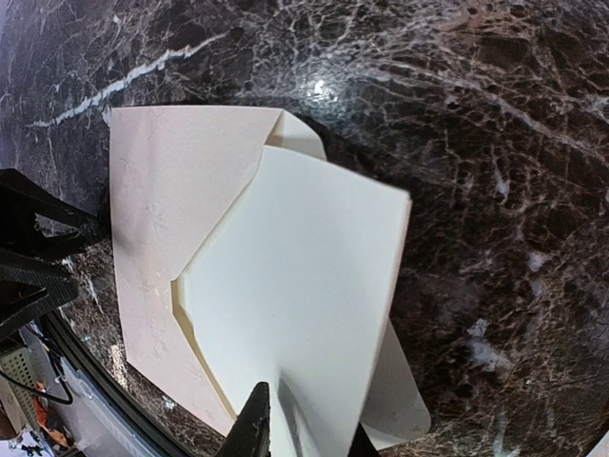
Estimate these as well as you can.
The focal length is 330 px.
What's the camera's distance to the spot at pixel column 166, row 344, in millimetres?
156mm

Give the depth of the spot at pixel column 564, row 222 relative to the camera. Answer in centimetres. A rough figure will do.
6cm

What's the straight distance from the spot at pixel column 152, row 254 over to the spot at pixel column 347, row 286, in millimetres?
104mm

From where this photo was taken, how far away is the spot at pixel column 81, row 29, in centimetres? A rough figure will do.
15cm

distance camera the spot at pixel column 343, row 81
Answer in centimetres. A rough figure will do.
8cm

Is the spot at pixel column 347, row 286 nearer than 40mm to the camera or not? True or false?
False

